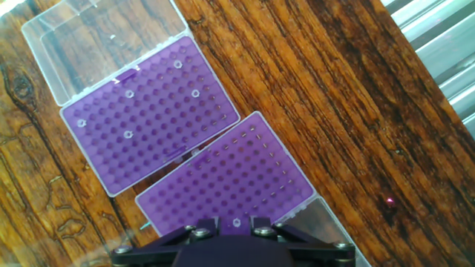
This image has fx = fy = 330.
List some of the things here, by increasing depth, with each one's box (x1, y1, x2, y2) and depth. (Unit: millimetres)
- purple tube rack box: [136, 112, 318, 236], 266 mm
- purple tube rack box: [61, 36, 240, 197], 266 mm
- corrugated metal panel: [381, 0, 475, 136], 310 mm

